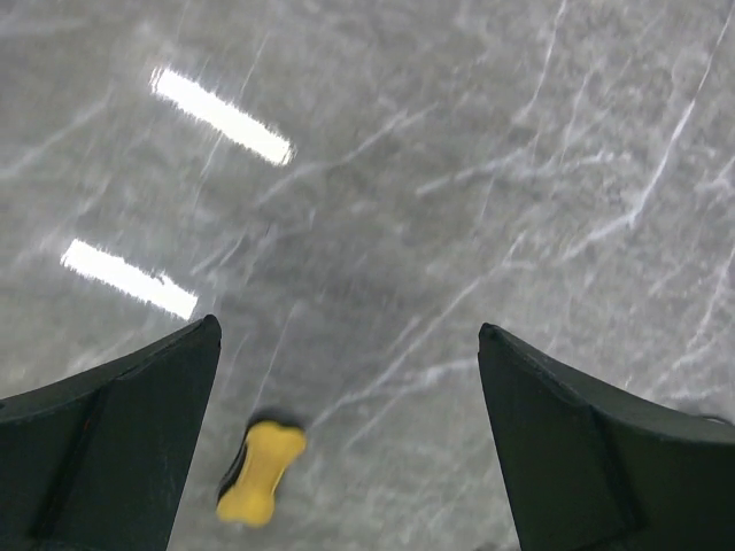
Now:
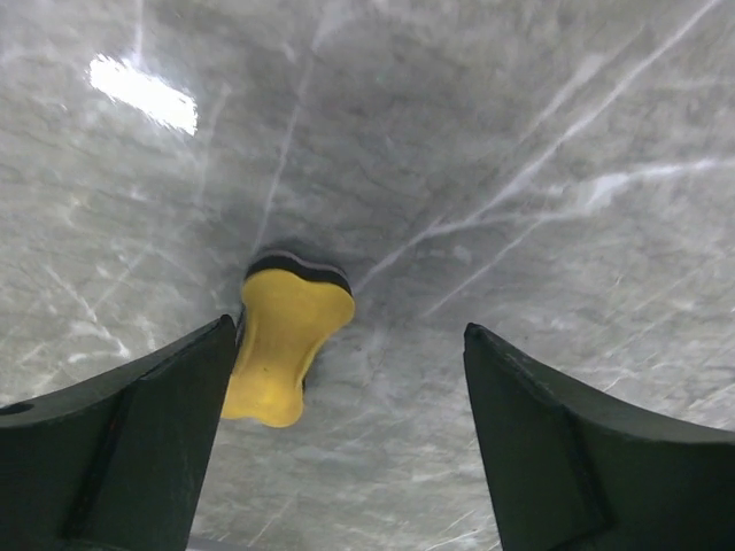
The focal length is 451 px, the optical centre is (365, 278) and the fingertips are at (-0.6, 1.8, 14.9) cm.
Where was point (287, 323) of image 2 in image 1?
[268, 455]
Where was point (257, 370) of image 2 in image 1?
[248, 485]
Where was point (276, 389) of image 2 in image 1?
[258, 498]
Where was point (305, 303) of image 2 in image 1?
[279, 442]
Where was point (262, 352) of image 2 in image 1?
[252, 474]
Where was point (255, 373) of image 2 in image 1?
[246, 487]
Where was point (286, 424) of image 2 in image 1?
[262, 522]
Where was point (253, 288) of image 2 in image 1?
[252, 434]
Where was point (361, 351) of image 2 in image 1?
[307, 473]
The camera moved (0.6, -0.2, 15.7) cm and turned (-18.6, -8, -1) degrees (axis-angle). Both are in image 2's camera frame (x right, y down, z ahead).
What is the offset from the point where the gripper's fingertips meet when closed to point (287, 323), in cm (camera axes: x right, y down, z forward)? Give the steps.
Same point in image 1: (268, 455)
Lens distortion: small
With the camera's turn undone = (268, 455) rotated by (18.6, 8, 1) degrees = (336, 297)
Parallax in x = 336 − 287 = 49 px
Pixels from centre = 336 − 365 = -29 px
Depth = (focal length × move right − pixels from centre × move ahead) / parallax = (451 × 0.6 − (-29) × 15.7) / 49 = (270.6 − (-455.3)) / 49 = 725.9 / 49 = 14.8 cm
Right of the camera = (x − centre x) × depth / focal length = (287 − 365) × 14.8 / 451 = -2.6 cm
Down from the camera = (y − centre y) × depth / focal length = (323 − 278) × 14.8 / 451 = 1.5 cm
From the fingertips = (right, down, depth) − fingertips = (-2.6, 1.5, 14.8) − (-0.6, 1.8, 14.9) = (-2.0, -0.3, -0.1) cm
Between the fingers? yes
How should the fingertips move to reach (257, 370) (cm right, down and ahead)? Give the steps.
Same point in image 1: (248, 485)
Lens distortion: small
With the camera's turn undone = (248, 485) rotated by (18.6, 8, 1) degrees = (319, 322)
Parallax in x = 319 − 257 = 62 px
Pixels from centre = 319 − 365 = -46 px
Depth = (focal length × move right − pixels from centre × move ahead) / parallax = (451 × 0.6 − (-46) × 15.7) / 62 = (270.6 − (-722.2)) / 62 = 992.8 / 62 = 16.0 cm
Right of the camera = (x − centre x) × depth / focal length = (257 − 365) × 16.0 / 451 = -3.8 cm
Down from the camera = (y − centre y) × depth / focal length = (370 − 278) × 16.0 / 451 = 3.3 cm
From the fingertips = (right, down, depth) − fingertips = (-3.8, 3.3, 16.0) − (-0.6, 1.8, 14.9) = (-3.2, 1.5, 1.1) cm
Between the fingers? maybe
